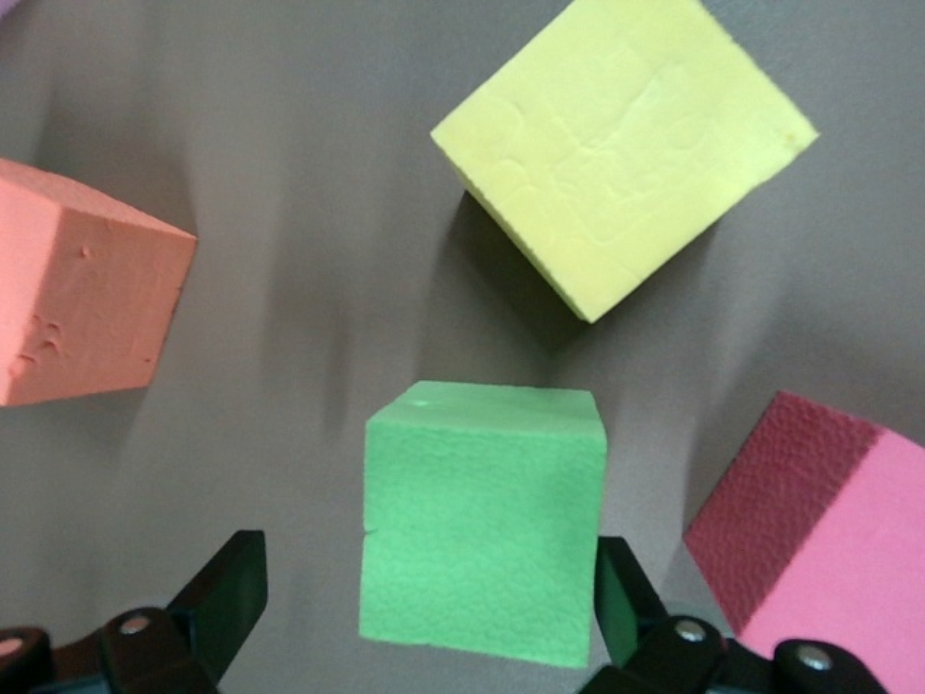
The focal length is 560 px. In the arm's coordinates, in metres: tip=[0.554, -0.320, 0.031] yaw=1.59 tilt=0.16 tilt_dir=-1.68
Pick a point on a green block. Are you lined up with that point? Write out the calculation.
Green block: at (480, 522)
Spot straight below the gripper: (431, 564)
Gap right in the image: about 0.017 m
Gap up in the image: about 0.021 m
Image right, in the arm's axes = (cos(yaw), sin(yaw)) = (cos(1.59), sin(1.59)) = (-0.019, 1.000)
Image up, in the arm's axes = (-sin(yaw), cos(yaw)) = (-1.000, -0.019)
Move = gap right * image right + gap up * image up = 0.017 * (-0.019, 1.000) + 0.021 * (-1.000, -0.019) = (-0.021, 0.017) m
Target = tip + move = (0.554, -0.320) + (-0.021, 0.017) = (0.533, -0.303) m
Length of the move = sqrt((-0.021)^2 + 0.017^2) = 0.027 m
Lined up (within 0.02 m)? 0.027 >= 0.02, so no
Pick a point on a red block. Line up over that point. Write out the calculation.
Red block: at (824, 537)
Spot straight below the gripper: (431, 564)
Gap right in the image: about 0.096 m
Gap up in the image: about 0.021 m
Image right, in the arm's axes = (cos(yaw), sin(yaw)) = (cos(1.59), sin(1.59)) = (-0.019, 1.000)
Image up, in the arm's axes = (-sin(yaw), cos(yaw)) = (-1.000, -0.019)
Move = gap right * image right + gap up * image up = 0.096 * (-0.019, 1.000) + 0.021 * (-1.000, -0.019) = (-0.023, 0.096) m
Target = tip + move = (0.554, -0.320) + (-0.023, 0.096) = (0.531, -0.224) m
Length of the move = sqrt((-0.023)^2 + 0.096^2) = 0.099 m
Already lined up (within 0.02 m)? 0.099 >= 0.02, so no
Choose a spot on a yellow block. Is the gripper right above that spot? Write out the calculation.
Yellow block: at (625, 145)
Spot straight below the gripper: (431, 564)
Gap right in the image: about 0.052 m
Gap up in the image: about 0.111 m
Image right, in the arm's axes = (cos(yaw), sin(yaw)) = (cos(1.59), sin(1.59)) = (-0.019, 1.000)
Image up, in the arm's axes = (-sin(yaw), cos(yaw)) = (-1.000, -0.019)
Move = gap right * image right + gap up * image up = 0.052 * (-0.019, 1.000) + 0.111 * (-1.000, -0.019) = (-0.112, 0.050) m
Target = tip + move = (0.554, -0.320) + (-0.112, 0.050) = (0.442, -0.270) m
Length of the move = sqrt((-0.112)^2 + 0.050^2) = 0.123 m
Lined up (within 0.02 m)? 0.123 >= 0.02, so no
